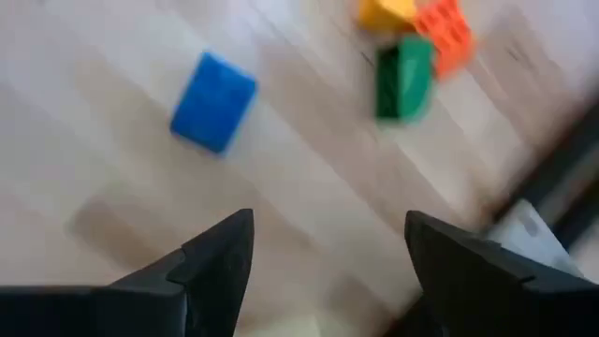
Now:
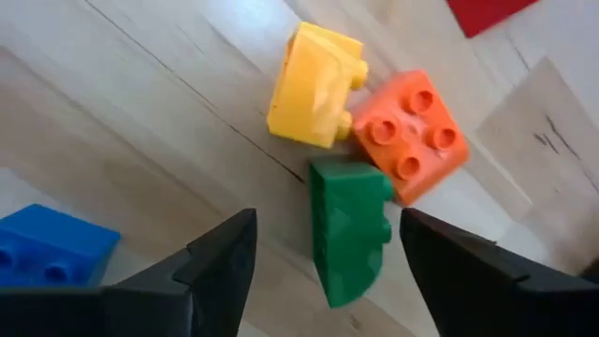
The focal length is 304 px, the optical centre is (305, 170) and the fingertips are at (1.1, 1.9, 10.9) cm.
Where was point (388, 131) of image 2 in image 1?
[433, 22]
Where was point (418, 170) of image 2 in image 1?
[449, 49]
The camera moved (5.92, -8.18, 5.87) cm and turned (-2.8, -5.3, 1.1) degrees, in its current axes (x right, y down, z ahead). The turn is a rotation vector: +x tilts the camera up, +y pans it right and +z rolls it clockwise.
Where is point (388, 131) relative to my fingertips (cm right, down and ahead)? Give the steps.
Same point in image 1: (433, 22)
Lens distortion: small
Without the rotation = (433, 22) rotated by (2.8, 5.3, -1.1) degrees = (468, -7)
Shift in y = -7 - 131 = -138 px
Pixels from centre = -7 - 170 = -177 px
Depth = (focal length * move down - pixels from centre * move ahead) / shift = (304 * (-8.18) - (-177) * 5.87) / (-138) = (-2486.72 - (-1038.99)) / (-138) = -1447.73 / (-138) = 10.5 cm
Right of the camera = (x - centre x) * depth / focal length = (388 - 305) * 10.5 / 304 = 2.9 cm
Down from the camera = (y - centre y) * depth / focal length = (131 - 170) * 10.5 / 304 = -1.3 cm
Offset = (right, down, depth) - fingertips = (2.9, -1.3, 10.5) - (1.1, 1.9, 10.9) = (1.8, -3.2, -0.4) cm
Between the fingers? no
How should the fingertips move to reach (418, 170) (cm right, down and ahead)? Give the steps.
Same point in image 1: (449, 49)
Lens distortion: small
Without the rotation = (449, 49) rotated by (2.8, 5.3, -1.1) degrees = (486, 21)
Shift in y = 21 - 170 = -149 px
Pixels from centre = 21 - 170 = -149 px
Depth = (focal length * move down - pixels from centre * move ahead) / shift = (304 * (-8.18) - (-149) * 5.87) / (-149) = (-2486.72 - (-874.63)) / (-149) = -1612.09 / (-149) = 10.8 cm
Right of the camera = (x - centre x) * depth / focal length = (418 - 305) * 10.8 / 304 = 4.0 cm
Down from the camera = (y - centre y) * depth / focal length = (170 - 170) * 10.8 / 304 = 0.0 cm
Offset = (right, down, depth) - fingertips = (4.0, 0.0, 10.8) - (1.1, 1.9, 10.9) = (2.9, -1.9, -0.1) cm
Between the fingers? maybe
